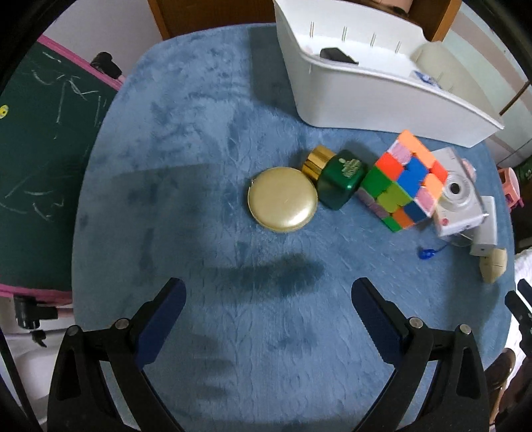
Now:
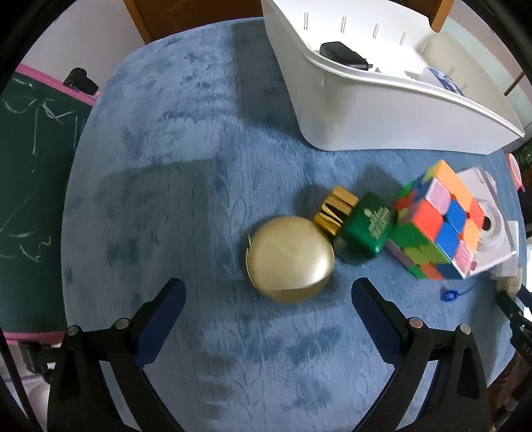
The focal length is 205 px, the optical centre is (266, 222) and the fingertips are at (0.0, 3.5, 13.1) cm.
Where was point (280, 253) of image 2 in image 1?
[274, 193]
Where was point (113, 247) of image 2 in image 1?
[135, 192]
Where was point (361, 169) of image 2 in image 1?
[344, 142]
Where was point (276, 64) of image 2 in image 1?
[283, 63]
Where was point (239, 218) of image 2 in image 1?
[245, 169]
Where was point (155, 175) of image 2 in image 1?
[178, 138]
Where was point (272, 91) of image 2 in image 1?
[278, 84]
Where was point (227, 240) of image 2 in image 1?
[234, 184]
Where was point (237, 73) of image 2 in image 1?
[251, 68]
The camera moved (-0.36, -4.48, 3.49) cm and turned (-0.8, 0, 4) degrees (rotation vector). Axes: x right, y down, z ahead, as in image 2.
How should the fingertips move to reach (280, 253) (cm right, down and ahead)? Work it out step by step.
In image 1: (274, 193)
Lens distortion: small
Without the rotation = (274, 193) rotated by (0.8, 0, -4) degrees = (272, 190)
Shift in y = 190 - 253 = -63 px
Pixels from centre = 190 - 222 = -32 px
Depth = (focal length * move down - pixels from centre * move ahead) / shift = (205 * (-4.48) - (-32) * 3.49) / (-63) = (-918.4 - (-111.68)) / (-63) = -806.72 / (-63) = 12.8 cm
Right of the camera = (x - centre x) * depth / focal length = (280 - 266) * 12.8 / 205 = 0.9 cm
Down from the camera = (y - centre y) * depth / focal length = (253 - 222) * 12.8 / 205 = 1.9 cm
From the fingertips = (right, down, depth) - fingertips = (0.9, 1.9, 12.8) - (0.0, 3.5, 13.1) = (0.9, -1.6, -0.3) cm
Between the fingers? maybe
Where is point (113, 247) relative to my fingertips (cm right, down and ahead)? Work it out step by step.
In image 1: (135, 192)
Lens distortion: too large to triangulate
Estimated depth: about 13.8 cm
Right of the camera: about -13.1 cm
Down from the camera: about 2.2 cm
From the fingertips = (right, down, depth) - fingertips = (-13.1, 2.2, 13.8) - (0.0, 3.5, 13.1) = (-13.1, -1.3, 0.7) cm
Between the fingers? no
